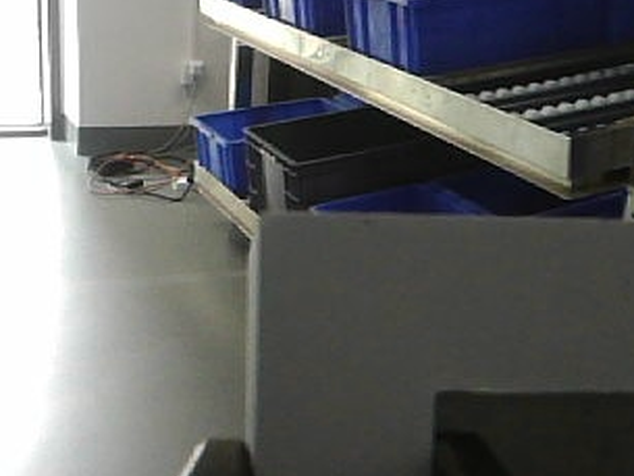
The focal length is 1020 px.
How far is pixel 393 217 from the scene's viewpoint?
10.9 cm

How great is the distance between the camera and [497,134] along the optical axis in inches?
68.64

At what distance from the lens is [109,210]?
346.8cm

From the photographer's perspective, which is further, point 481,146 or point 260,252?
point 481,146

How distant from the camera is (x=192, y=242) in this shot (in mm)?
3219

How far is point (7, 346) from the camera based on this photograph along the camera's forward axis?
2.491 metres

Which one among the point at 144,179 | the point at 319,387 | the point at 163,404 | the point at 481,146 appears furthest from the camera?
the point at 144,179

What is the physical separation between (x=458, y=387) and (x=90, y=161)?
4054 millimetres

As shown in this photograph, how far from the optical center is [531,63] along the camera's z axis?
2.013 meters

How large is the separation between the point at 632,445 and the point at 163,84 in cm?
411.5

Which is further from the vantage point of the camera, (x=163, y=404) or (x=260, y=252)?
(x=163, y=404)

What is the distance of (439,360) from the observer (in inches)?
4.19

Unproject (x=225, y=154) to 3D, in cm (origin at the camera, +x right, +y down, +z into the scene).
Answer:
(-26.7, -24.3, 300.3)

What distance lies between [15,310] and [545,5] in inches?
60.49

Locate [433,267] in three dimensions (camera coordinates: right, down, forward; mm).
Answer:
(12, 3, 107)

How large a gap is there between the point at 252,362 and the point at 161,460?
2006 millimetres

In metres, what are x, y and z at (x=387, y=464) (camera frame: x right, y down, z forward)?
(0.007, 0.024, 0.107)

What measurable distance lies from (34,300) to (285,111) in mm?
955

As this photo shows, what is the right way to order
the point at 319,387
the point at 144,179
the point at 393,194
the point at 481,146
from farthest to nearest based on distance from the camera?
the point at 144,179, the point at 393,194, the point at 481,146, the point at 319,387

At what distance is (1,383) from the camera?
2.317 meters

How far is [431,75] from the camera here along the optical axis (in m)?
1.977
